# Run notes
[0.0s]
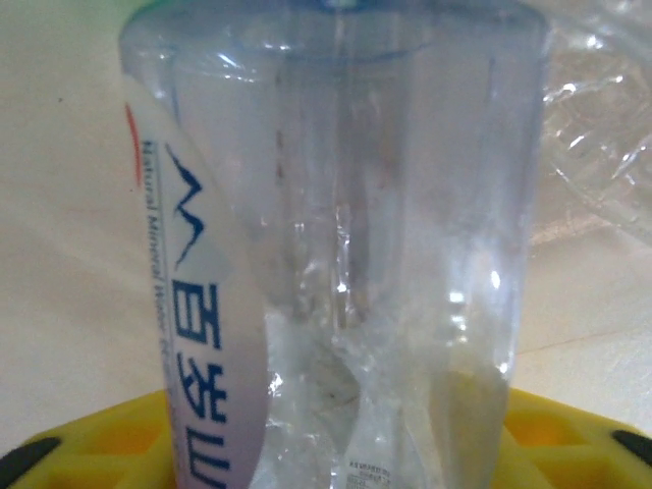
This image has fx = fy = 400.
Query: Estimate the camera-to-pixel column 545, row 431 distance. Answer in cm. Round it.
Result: Approximately 7 centimeters.
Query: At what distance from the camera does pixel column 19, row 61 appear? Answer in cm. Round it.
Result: Approximately 8 centimeters.
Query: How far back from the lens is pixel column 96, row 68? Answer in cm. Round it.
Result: Approximately 8 centimeters.
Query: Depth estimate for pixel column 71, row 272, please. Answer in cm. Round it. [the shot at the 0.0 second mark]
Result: Approximately 9 centimeters.
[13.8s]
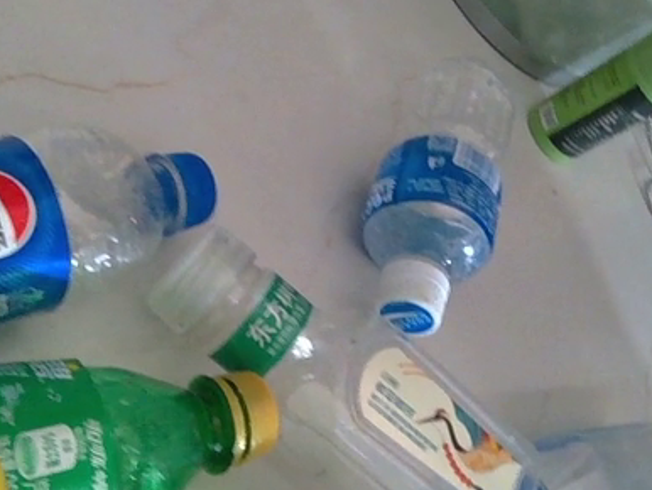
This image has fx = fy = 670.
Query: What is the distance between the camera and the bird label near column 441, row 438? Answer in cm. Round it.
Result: Approximately 24 centimeters.
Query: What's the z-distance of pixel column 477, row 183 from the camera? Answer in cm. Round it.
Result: Approximately 31 centimeters.
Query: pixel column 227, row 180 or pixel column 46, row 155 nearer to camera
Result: Pixel column 46, row 155.
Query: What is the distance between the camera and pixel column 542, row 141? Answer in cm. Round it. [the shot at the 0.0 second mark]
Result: Approximately 8 centimeters.
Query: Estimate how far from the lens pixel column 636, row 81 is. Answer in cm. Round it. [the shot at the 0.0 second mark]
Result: Approximately 8 centimeters.
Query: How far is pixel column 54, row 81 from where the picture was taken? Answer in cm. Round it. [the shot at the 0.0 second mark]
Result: Approximately 8 centimeters.
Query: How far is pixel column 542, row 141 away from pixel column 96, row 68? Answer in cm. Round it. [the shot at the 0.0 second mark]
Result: Approximately 9 centimeters.
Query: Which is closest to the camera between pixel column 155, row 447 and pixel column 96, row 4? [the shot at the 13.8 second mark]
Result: Pixel column 155, row 447.
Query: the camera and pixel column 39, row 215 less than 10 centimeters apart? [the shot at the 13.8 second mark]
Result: No.
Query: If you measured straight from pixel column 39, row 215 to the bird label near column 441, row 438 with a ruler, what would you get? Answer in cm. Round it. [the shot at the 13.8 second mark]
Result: Approximately 15 centimeters.
